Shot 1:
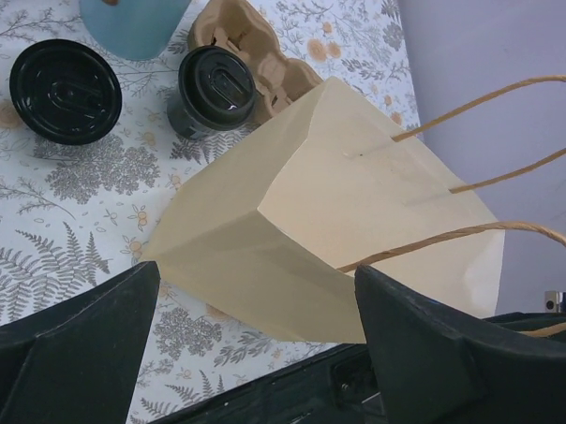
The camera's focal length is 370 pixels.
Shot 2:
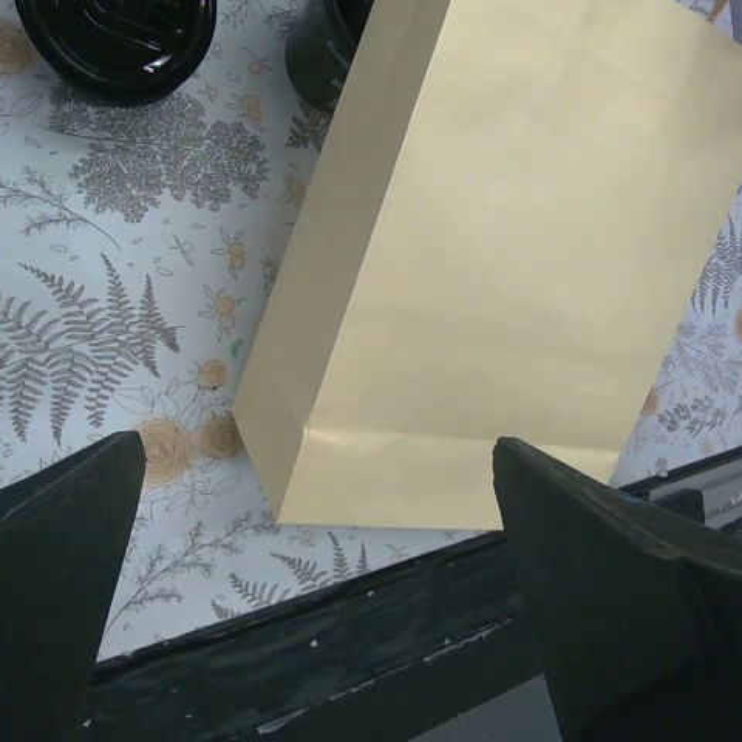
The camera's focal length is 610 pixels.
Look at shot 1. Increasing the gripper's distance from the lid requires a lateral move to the right.
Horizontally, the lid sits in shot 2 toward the left.
